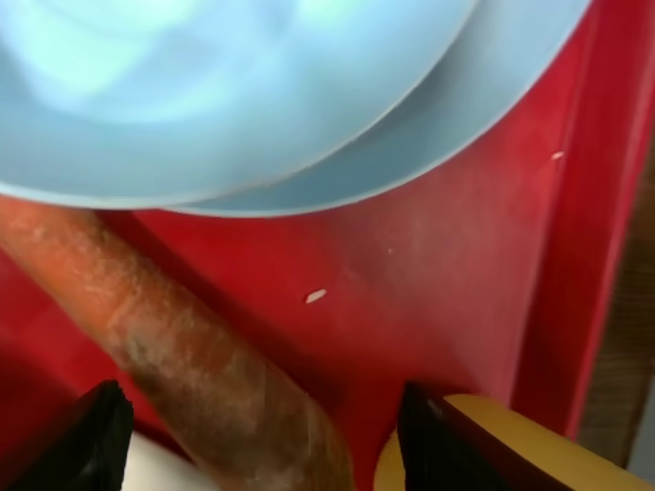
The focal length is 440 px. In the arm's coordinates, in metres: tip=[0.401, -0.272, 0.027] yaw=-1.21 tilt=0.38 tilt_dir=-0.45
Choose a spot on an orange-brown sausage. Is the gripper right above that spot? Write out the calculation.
Orange-brown sausage: pixel (224, 389)
Spot straight below the gripper: (253, 388)
Gap right in the picture ≈ -0.006 m
Gap up in the picture ≈ 0.000 m
Picture right, in the arm's axes = (cos(yaw), sin(yaw)) = (cos(-1.21), sin(-1.21)) = (0.353, -0.936)
Picture up, in the arm's axes = (-sin(yaw), cos(yaw)) = (0.936, 0.353)
Move = gap right × picture right + gap up × picture up = -0.006 × (0.353, -0.936) + 0.000 × (0.936, 0.353) = (-0.002, 0.006) m
Goal = tip + move = (0.401, -0.272) + (-0.002, 0.006) = (0.399, -0.266) m
Distance to move = √((-0.002)² + 0.006²) = 0.006 m
Lined up (within 0.02 m)? 0.006 < 0.02, so yes
